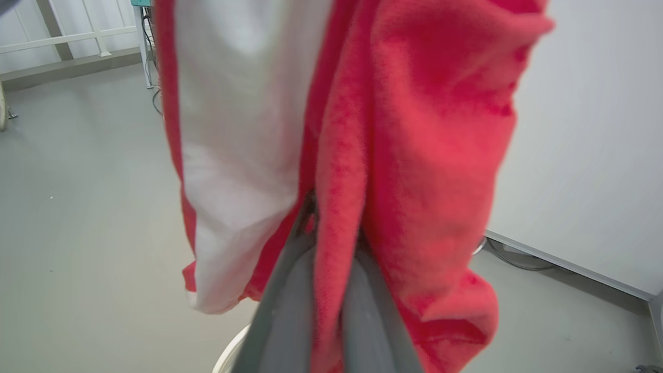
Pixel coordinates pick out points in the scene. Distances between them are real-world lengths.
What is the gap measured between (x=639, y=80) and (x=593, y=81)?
0.188ft

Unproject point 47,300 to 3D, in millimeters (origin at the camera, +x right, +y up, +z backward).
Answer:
(-631, -254, -607)

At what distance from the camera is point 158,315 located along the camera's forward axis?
584mm

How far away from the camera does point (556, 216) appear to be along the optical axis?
1.878ft

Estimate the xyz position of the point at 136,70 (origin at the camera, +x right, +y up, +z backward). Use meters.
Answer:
(-1.405, 0.834, -2.010)

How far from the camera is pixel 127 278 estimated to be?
658 millimetres

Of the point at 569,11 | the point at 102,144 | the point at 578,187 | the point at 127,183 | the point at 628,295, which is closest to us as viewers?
the point at 569,11

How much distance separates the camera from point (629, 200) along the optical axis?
486mm

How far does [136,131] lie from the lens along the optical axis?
1269mm

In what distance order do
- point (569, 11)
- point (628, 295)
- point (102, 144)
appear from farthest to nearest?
1. point (102, 144)
2. point (628, 295)
3. point (569, 11)

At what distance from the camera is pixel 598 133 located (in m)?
0.470

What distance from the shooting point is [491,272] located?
26.66 inches

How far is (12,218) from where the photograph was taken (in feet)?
2.682

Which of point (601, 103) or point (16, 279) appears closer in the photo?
point (601, 103)

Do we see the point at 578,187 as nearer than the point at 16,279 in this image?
Yes

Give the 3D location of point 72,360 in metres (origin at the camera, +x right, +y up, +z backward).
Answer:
(-0.480, -0.324, -0.506)

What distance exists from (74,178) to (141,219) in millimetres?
416

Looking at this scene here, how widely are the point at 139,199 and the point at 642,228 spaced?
122.9 cm

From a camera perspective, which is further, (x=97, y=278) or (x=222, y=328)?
(x=97, y=278)

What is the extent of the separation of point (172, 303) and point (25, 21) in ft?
5.284

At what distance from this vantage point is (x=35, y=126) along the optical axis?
1.285 metres

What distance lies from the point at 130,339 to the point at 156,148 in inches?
31.79

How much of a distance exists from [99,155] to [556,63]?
143.9 centimetres
